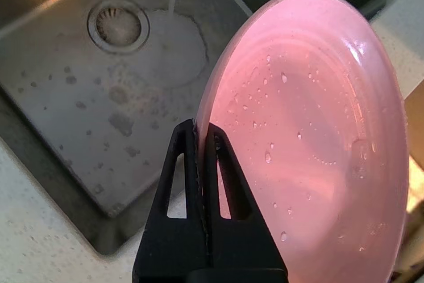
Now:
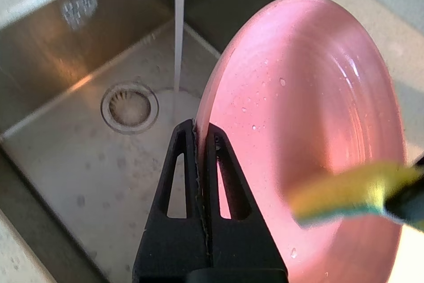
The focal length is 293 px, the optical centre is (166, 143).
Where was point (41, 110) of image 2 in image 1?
[20, 20]
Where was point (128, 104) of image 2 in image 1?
[117, 23]
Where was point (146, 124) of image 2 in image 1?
[136, 45]
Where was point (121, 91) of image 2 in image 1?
[109, 8]
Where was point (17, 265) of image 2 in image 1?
[1, 167]
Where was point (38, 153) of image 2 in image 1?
[18, 68]
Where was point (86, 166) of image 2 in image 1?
[71, 86]
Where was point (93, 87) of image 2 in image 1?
[79, 0]
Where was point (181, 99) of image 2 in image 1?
[176, 25]
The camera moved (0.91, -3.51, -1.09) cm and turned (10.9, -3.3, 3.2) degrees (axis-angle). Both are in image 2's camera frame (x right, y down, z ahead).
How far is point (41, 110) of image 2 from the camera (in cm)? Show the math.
Match in image 1: (20, 20)
Lens distortion: small
With the camera's turn undone = (20, 20) rotated by (-10.9, 3.3, -3.2) degrees = (43, 91)
Shift in y = 91 - 110 = -19 px
Pixels from centre = 91 - 143 = -52 px
Depth = (focal length * move down - pixels from centre * move ahead) / shift = (293 * (-3.51) - (-52) * (-1.09)) / (-19) = (-1028.43 - 56.68) / (-19) = -1085.11 / (-19) = 57.1 cm
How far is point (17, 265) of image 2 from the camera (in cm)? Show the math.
Match in image 1: (1, 167)
Lens distortion: small
With the camera's turn undone = (1, 167) rotated by (-10.9, 3.3, -3.2) degrees = (20, 232)
Shift in y = 232 - 265 = -33 px
Pixels from centre = 232 - 143 = 89 px
Depth = (focal length * move down - pixels from centre * move ahead) / shift = (293 * (-3.51) - 89 * (-1.09)) / (-33) = (-1028.43 - (-97.01)) / (-33) = -931.42 / (-33) = 28.2 cm
